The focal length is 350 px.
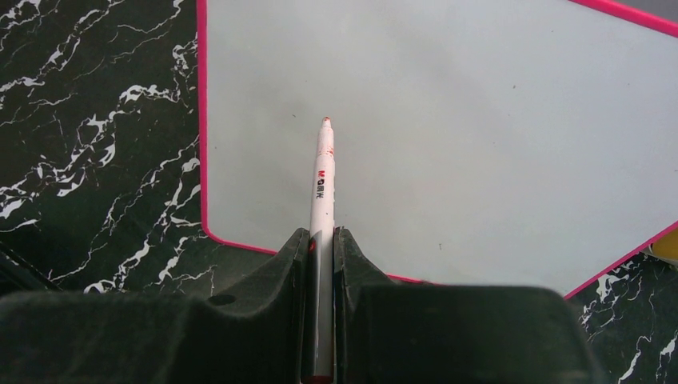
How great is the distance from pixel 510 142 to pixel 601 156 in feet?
0.252

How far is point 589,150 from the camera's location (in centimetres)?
26.2

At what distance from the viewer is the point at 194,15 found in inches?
16.42

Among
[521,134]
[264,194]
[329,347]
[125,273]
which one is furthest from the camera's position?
[125,273]

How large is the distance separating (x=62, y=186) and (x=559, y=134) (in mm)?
479

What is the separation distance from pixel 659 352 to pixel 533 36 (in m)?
0.512

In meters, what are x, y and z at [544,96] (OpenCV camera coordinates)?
(0.138, -0.067, 0.232)

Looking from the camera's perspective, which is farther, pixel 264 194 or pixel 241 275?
pixel 241 275

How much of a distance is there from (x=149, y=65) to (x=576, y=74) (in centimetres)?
42.3

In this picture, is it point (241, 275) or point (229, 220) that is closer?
point (229, 220)

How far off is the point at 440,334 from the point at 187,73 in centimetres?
45.0

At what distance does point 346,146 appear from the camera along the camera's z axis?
0.864ft

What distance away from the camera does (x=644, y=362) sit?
460 mm

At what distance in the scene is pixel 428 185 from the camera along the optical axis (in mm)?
290

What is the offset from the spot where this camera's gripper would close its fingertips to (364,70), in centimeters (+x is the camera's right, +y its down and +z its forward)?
(2.4, -9.8, 7.3)

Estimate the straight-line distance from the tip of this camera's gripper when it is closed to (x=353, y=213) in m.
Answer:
0.167

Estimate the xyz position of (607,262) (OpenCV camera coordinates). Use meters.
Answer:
(0.278, 0.070, 0.356)

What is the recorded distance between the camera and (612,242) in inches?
13.17

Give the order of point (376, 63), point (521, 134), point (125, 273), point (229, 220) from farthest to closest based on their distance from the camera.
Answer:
point (125, 273) → point (229, 220) → point (521, 134) → point (376, 63)

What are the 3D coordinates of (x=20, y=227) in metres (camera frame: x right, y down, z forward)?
(-0.337, 0.034, 0.361)

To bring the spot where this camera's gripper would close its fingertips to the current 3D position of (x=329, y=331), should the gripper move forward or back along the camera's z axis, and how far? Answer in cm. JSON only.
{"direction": "back", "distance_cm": 4.4}

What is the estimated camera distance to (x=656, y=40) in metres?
0.205

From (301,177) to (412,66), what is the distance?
0.122m

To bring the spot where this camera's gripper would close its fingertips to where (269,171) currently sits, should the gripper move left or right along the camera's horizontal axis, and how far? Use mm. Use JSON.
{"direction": "left", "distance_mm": 49}

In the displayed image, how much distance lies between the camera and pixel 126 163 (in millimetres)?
385

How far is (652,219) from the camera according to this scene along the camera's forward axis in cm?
31.3

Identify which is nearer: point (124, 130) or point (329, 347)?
point (329, 347)
